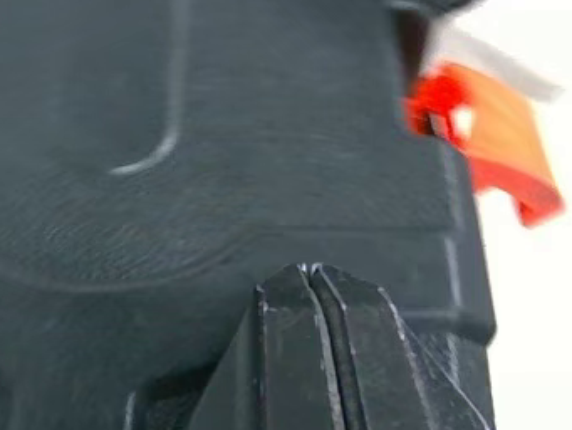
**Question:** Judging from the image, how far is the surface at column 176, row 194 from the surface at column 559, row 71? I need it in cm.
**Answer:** Looks like 16 centimetres.

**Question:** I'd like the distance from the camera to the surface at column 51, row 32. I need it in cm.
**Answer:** Roughly 13 centimetres.

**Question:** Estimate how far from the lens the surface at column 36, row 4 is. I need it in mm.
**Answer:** Close to 132 millimetres.

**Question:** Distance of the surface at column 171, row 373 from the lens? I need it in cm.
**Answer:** Maybe 9 centimetres.

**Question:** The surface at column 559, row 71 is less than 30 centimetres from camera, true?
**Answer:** Yes.

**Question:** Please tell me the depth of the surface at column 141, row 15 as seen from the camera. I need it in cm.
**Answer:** Looks like 13 centimetres.

